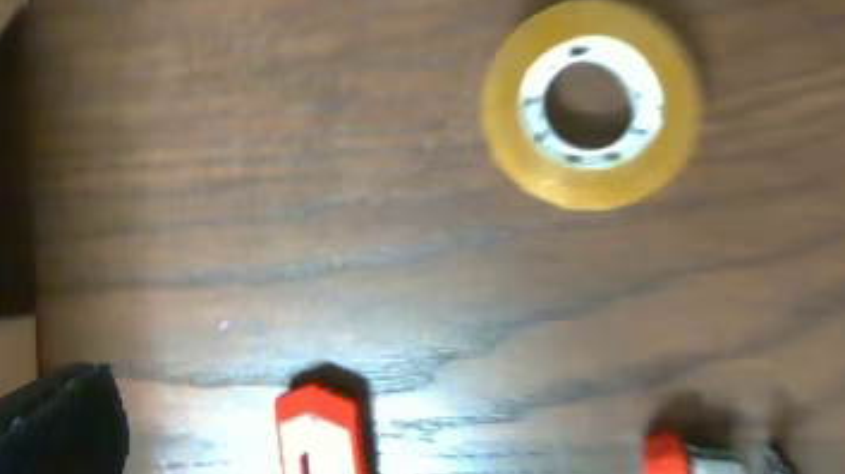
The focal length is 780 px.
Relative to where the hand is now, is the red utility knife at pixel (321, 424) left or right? Left for the red utility knife at pixel (321, 424).
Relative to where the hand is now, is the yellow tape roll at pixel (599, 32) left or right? Right for the yellow tape roll at pixel (599, 32).
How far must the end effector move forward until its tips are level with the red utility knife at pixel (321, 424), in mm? Roughly 94 mm ahead of the tips.
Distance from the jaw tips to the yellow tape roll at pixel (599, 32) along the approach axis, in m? 0.123 m forward.
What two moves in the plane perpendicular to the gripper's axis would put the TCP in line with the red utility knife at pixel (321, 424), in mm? The gripper should go 48 mm left and 95 mm down.
